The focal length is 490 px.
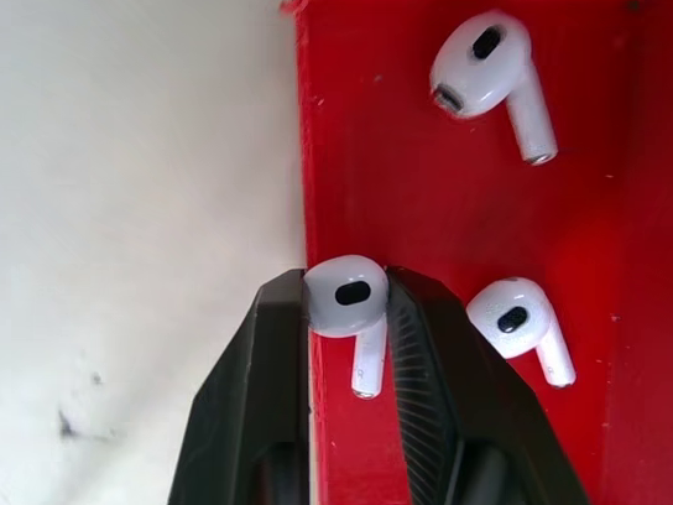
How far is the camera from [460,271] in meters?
0.11

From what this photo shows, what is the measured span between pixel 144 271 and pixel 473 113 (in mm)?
83

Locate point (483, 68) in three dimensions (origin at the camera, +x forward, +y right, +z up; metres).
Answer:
(0.087, 0.026, 0.033)

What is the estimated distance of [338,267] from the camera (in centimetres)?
9.4

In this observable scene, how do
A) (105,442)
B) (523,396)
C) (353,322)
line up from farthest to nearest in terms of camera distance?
(105,442) → (353,322) → (523,396)

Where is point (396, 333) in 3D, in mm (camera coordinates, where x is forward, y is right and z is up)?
(92, 11, -15)

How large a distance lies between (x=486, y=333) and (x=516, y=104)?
0.05 m

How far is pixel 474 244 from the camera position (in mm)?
107

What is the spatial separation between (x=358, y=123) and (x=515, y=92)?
0.03 meters

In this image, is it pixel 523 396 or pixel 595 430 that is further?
pixel 595 430

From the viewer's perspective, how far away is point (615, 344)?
0.13 meters

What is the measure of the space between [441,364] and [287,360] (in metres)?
0.02

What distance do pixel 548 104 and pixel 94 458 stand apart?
0.14 metres

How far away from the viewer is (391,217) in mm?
105

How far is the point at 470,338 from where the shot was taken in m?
0.07

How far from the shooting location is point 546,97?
105 millimetres

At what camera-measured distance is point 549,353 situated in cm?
11.9

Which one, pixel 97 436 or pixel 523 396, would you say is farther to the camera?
pixel 97 436

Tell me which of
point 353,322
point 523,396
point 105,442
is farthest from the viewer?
point 105,442

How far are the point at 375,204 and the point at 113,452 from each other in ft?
0.33

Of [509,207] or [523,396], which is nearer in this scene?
[523,396]

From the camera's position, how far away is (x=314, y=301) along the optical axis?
9.4cm

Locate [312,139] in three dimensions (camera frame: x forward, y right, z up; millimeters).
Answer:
(98, -5, 23)
